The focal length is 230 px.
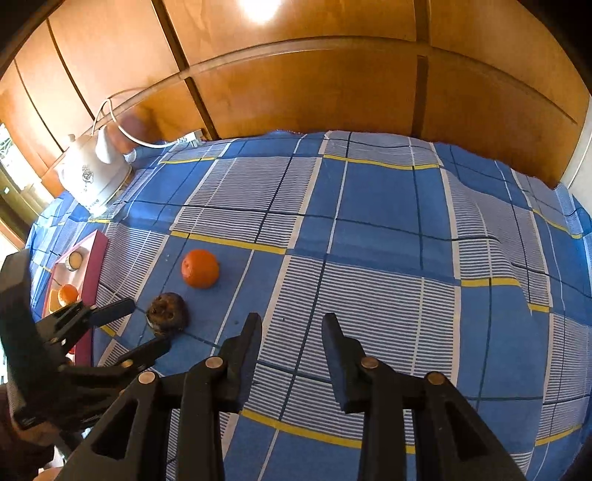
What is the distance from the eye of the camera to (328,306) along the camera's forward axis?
0.191m

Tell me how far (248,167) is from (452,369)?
34.5 cm

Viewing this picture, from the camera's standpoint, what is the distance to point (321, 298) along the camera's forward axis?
196 millimetres

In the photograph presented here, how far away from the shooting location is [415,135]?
0.296 metres

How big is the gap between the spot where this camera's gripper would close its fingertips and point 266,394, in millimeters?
82

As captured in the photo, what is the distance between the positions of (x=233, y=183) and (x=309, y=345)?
0.772ft

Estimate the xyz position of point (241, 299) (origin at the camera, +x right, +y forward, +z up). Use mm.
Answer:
(-47, 209, -38)

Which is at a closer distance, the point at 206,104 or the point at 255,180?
the point at 255,180

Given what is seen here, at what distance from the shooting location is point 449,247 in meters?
0.191

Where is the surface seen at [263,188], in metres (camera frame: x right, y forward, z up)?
(-0.036, 0.280, 0.090)

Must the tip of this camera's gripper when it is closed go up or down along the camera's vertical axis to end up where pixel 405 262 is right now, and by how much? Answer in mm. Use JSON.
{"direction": "up", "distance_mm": 33}

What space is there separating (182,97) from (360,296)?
1.498ft

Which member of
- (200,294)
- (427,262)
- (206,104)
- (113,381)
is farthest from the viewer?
(206,104)

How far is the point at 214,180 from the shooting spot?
0.313 meters

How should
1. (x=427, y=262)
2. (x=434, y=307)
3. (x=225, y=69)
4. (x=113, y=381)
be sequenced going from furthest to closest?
(x=225, y=69) > (x=427, y=262) > (x=434, y=307) > (x=113, y=381)

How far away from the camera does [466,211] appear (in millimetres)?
192

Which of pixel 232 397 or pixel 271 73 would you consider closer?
pixel 232 397

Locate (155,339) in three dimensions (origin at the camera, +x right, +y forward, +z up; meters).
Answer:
(-0.111, 0.153, -0.066)

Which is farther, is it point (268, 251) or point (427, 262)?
point (268, 251)

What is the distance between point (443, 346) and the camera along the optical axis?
15.0 cm

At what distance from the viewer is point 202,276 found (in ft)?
0.664

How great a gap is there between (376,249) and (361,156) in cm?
15.0

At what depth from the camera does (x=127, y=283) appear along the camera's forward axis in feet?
0.797

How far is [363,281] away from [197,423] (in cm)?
17.6

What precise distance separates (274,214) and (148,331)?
0.644ft

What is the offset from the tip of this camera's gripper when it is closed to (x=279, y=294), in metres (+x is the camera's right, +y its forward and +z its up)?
(-0.012, 0.075, 0.004)

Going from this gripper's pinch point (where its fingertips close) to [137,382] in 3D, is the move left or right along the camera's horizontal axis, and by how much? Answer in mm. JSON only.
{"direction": "left", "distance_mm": 56}
